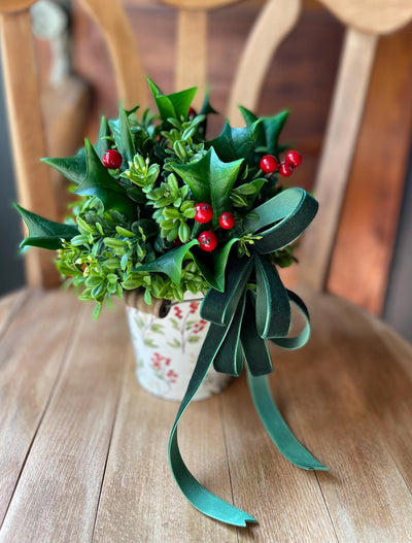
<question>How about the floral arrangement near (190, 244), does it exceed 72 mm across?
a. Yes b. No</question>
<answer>a</answer>
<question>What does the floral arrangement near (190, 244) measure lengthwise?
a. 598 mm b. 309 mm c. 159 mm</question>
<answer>b</answer>
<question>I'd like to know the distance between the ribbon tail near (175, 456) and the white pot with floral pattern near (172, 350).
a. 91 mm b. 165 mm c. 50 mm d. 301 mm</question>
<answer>a</answer>
